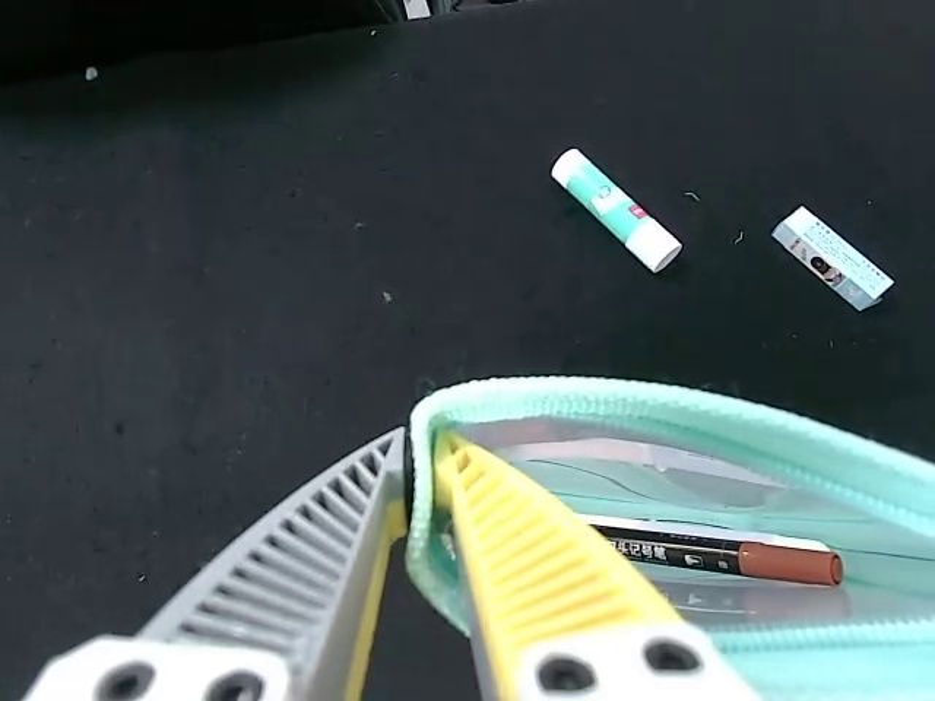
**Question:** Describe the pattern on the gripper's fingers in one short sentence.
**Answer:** The fingers have a row of parallel ribs with slots between them.

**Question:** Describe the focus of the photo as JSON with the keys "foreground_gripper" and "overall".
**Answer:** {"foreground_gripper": "slightly blurry", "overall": "fairly clear"}

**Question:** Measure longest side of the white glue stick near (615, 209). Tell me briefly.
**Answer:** That's around 0.069 meters.

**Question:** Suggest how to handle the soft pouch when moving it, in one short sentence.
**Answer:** Grip it firmly by the edge and keep its opening facing up so nothing falls out.

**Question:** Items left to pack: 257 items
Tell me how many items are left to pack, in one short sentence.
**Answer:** There are 257 items left to pack.

